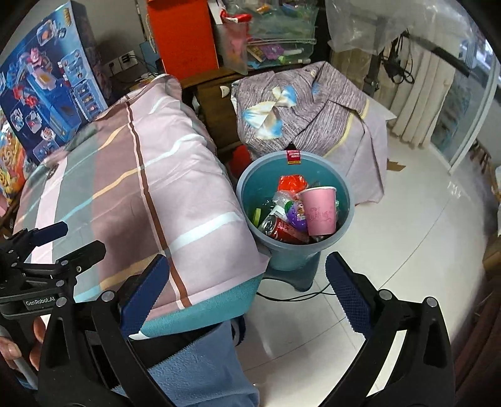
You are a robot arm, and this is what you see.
the pink paper cup at (319, 201) span across (centimetres) = 5.7
direct distance the pink paper cup at (319, 201)–the red can at (272, 226) (centimetres) = 9.8
the red can at (272, 226) depth (from camera) (centimetres) = 35.2
